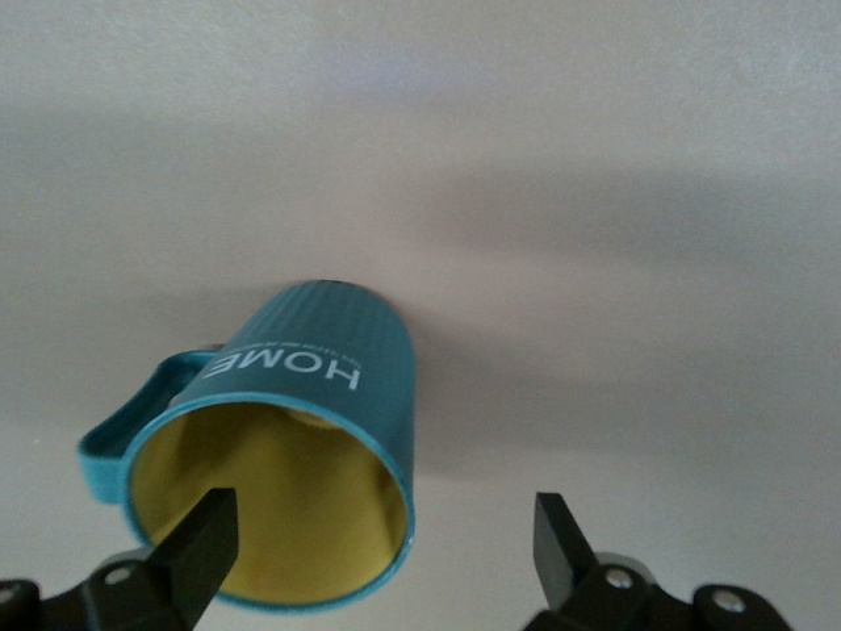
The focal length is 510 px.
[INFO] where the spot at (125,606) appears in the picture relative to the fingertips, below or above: below
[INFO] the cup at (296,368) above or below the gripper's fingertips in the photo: above
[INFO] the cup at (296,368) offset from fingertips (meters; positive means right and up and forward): (-0.026, +0.047, -0.012)
